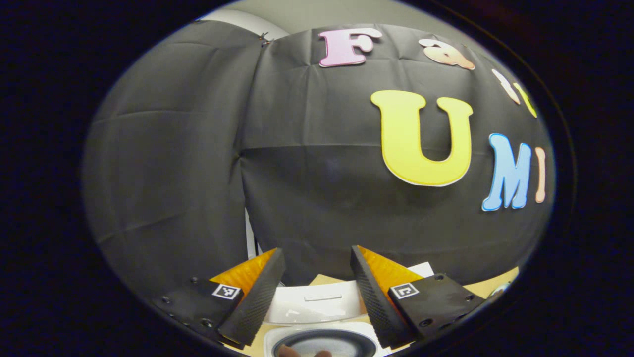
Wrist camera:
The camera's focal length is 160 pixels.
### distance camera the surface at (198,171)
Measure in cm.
46.1 centimetres.

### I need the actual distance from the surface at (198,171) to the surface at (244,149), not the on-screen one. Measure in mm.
240 millimetres.

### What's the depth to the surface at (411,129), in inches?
15.3 inches.

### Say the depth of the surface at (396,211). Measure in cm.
45.1 centimetres.

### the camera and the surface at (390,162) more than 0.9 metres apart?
No.

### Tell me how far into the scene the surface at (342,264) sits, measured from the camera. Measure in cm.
55.6 centimetres.

